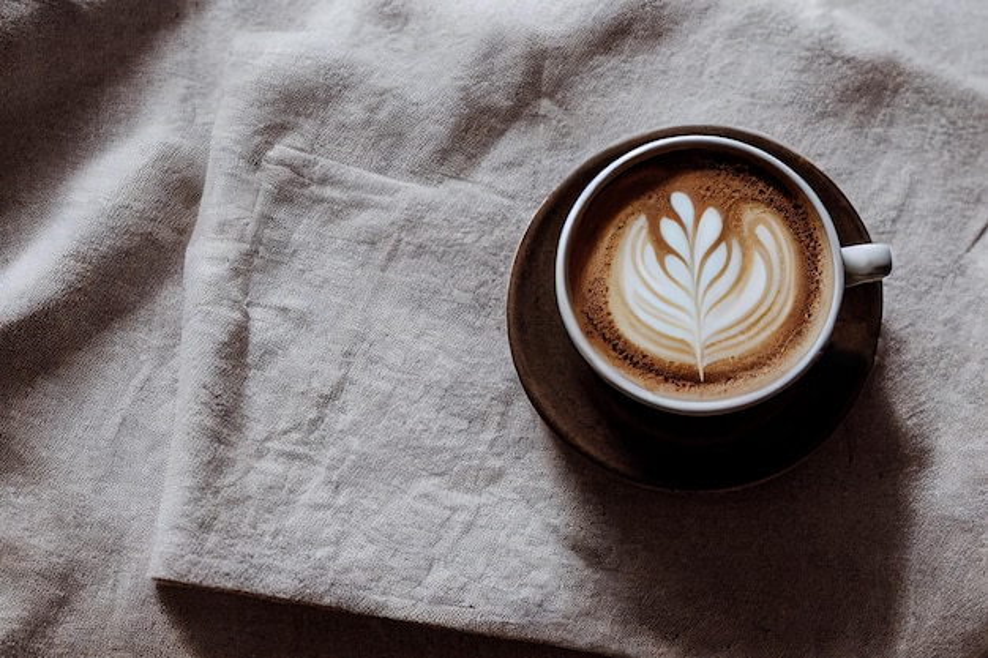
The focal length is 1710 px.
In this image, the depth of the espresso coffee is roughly 62.5 centimetres.
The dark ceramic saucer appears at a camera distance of 64.9 centimetres.
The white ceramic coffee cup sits 62.0 centimetres from the camera.
